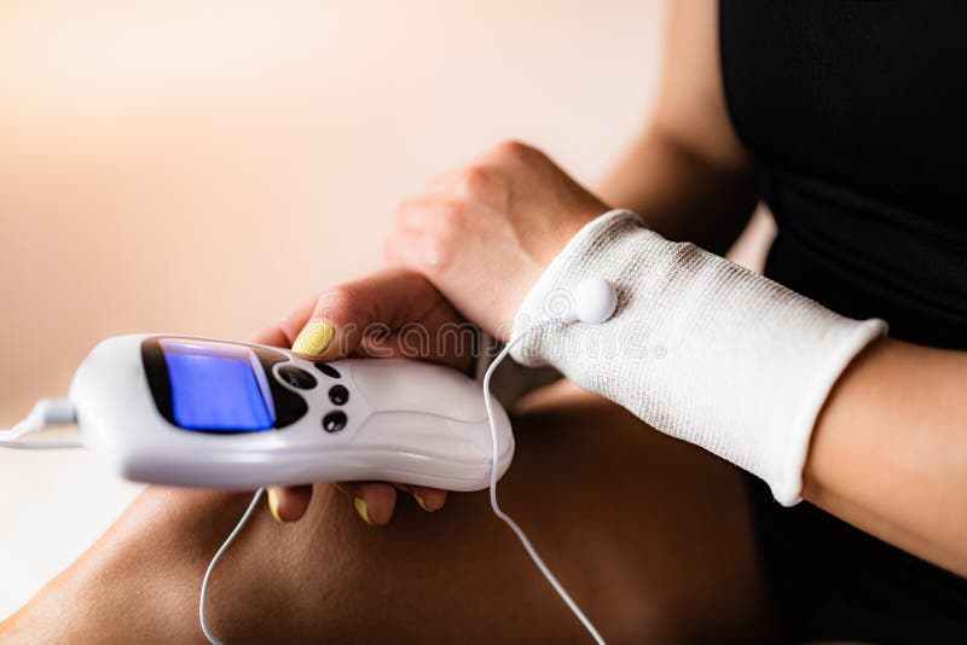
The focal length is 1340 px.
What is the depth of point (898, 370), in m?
0.43
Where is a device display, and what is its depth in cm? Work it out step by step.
Pixel: (216, 387)
Endpoints: (158, 343), (274, 422)
Size in the image = √((274 - 158)² + (422 - 343)²) = 140 px
Real size ≈ 4.5 cm
Distance = focal length × real size / size in the image = 1340 × 4.5 / 140 = 43.1 cm
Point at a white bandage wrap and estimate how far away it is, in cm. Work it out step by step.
Pixel: (696, 344)
Endpoints: (544, 275), (820, 406)
Size in the image = √((820 - 544)² + (406 - 275)²) = 306 px
Real size ≈ 10.2 cm
Distance = focal length × real size / size in the image = 1340 × 10.2 / 306 = 44.7 cm
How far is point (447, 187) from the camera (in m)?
0.54
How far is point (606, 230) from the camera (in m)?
0.48
